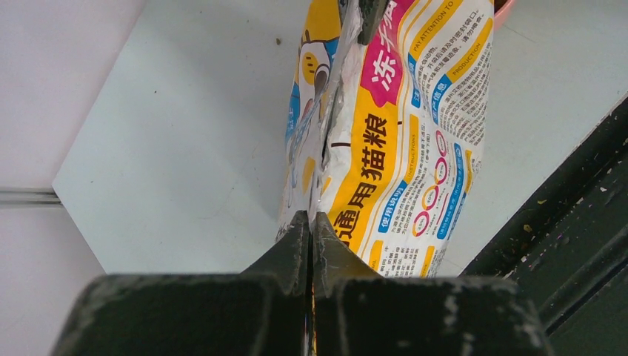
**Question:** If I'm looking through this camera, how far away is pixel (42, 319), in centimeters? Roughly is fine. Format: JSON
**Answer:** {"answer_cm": 52}

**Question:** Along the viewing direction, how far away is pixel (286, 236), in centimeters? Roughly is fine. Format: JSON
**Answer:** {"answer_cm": 11}

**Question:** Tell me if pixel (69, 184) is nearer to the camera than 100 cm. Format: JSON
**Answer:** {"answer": true}

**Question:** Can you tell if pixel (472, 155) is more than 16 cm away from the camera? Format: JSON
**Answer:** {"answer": true}

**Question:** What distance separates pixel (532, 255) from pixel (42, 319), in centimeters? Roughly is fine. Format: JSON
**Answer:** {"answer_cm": 71}

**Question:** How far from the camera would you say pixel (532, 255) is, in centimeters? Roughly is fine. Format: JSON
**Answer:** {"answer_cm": 32}

